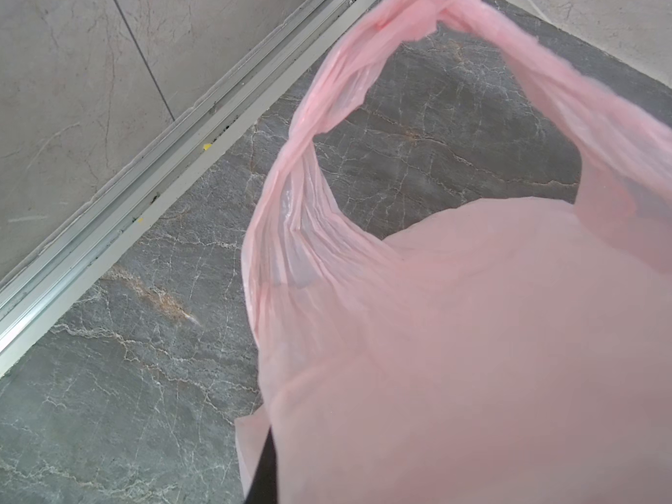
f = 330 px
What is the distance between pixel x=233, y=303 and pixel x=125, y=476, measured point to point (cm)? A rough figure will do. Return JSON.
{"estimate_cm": 10}

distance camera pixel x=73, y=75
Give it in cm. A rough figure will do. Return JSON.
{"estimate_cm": 19}

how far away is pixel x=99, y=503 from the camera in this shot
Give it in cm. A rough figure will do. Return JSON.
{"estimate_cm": 17}

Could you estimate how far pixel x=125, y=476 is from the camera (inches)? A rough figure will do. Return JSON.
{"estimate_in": 7}

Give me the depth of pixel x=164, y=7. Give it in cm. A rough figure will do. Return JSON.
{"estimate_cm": 22}

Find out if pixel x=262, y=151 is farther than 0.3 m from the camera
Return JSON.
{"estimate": false}

